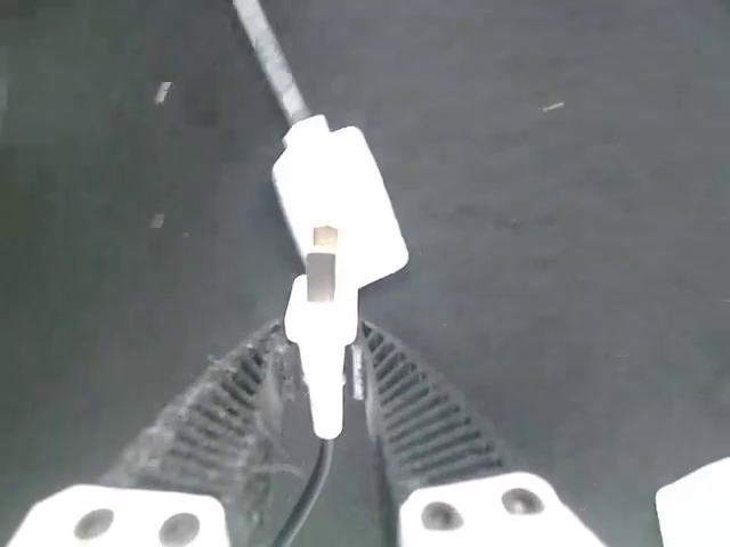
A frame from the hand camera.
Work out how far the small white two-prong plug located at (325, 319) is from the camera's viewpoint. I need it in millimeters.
120 mm
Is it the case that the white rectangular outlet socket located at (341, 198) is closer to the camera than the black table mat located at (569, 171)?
Yes
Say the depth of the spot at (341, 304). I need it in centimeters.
12.1 cm
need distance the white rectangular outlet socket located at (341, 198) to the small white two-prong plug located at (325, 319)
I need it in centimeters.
6.2 cm
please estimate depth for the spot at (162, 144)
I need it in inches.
6.6 in
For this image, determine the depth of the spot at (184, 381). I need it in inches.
6.9 in
